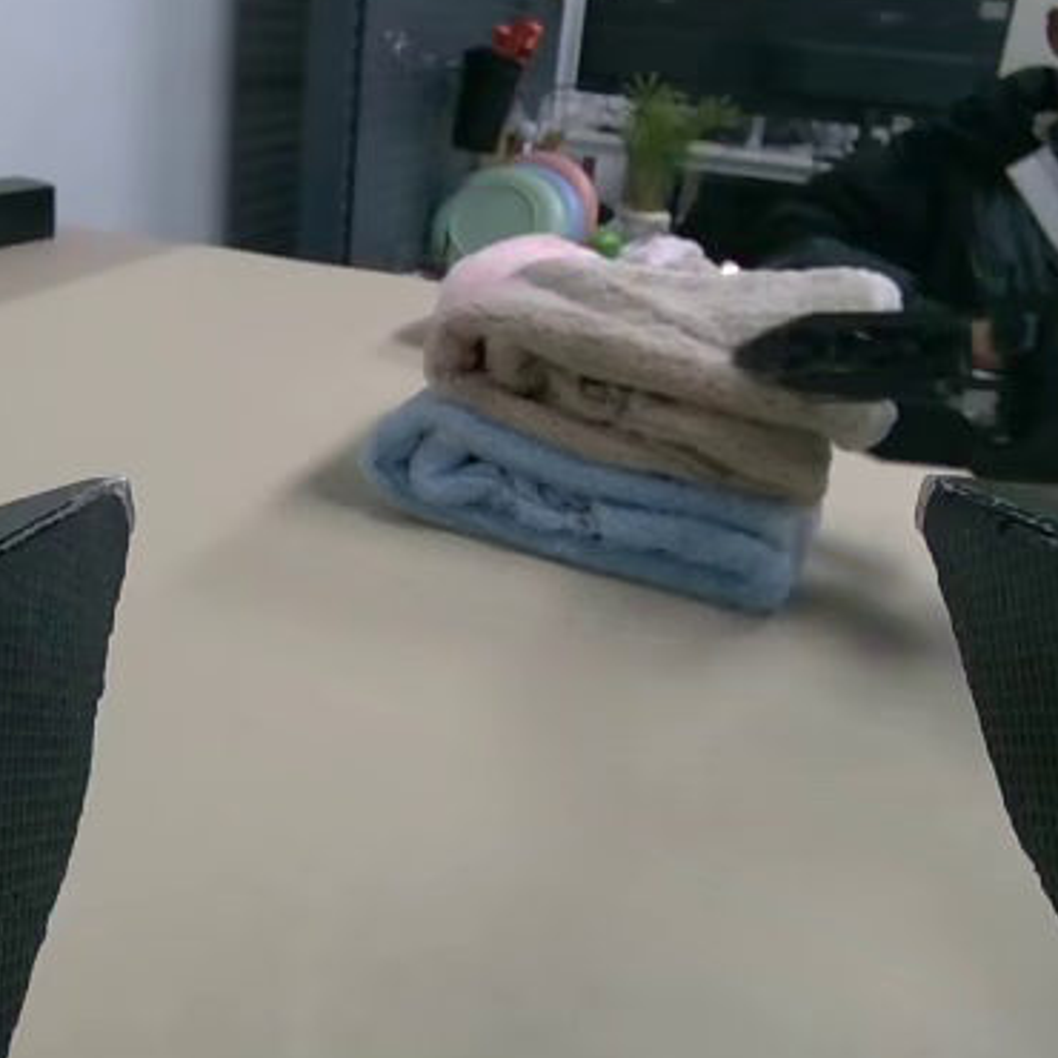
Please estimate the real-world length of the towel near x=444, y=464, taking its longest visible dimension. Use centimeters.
15.2 cm end to end.
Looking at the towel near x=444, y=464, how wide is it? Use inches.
I'd put it at 1.3 in.
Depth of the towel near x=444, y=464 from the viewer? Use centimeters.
About 39.6 cm.
